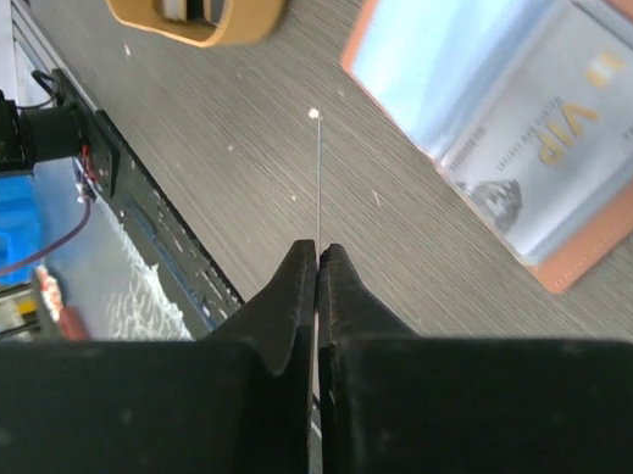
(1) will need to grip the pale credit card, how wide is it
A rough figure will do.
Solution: 5 centimetres
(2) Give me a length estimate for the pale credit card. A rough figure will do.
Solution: 8 centimetres
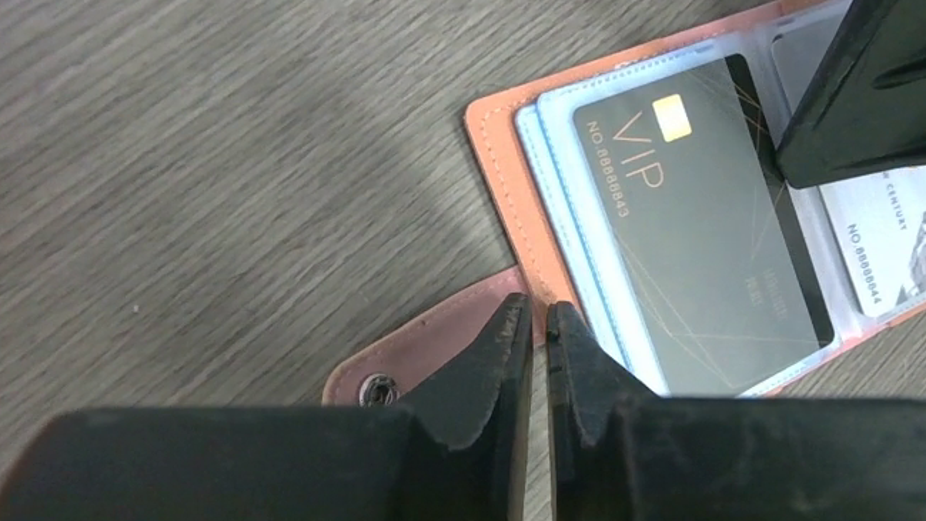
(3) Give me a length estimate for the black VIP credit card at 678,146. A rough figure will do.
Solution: 8 centimetres
